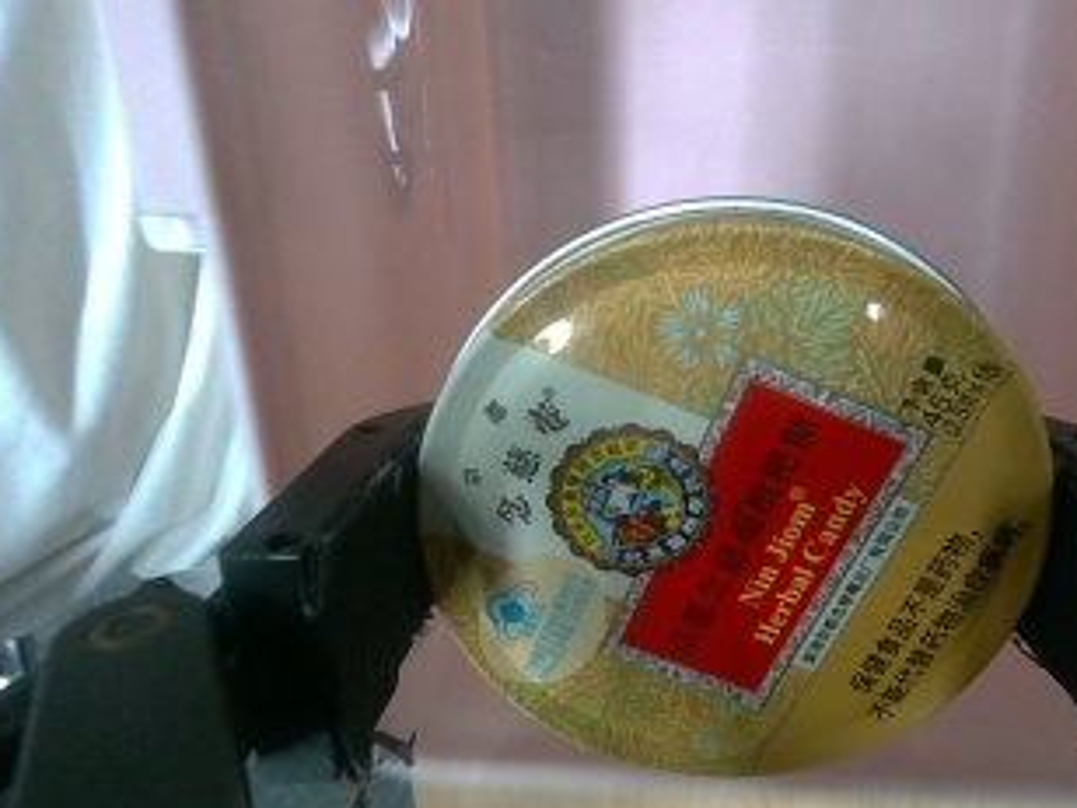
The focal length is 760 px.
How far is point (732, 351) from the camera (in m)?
0.076
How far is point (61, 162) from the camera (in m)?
0.229
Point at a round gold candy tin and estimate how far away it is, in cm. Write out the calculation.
Pixel: (739, 477)
Edge pixels: (424, 487), (1050, 487)
Size in pixels = 1050 - 424 = 626 px
Real size ≈ 6.8 cm
Distance from the camera = focal length · real size / size in pixels = 760 · 6.8 / 626 = 8.3 cm
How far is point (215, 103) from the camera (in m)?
0.215
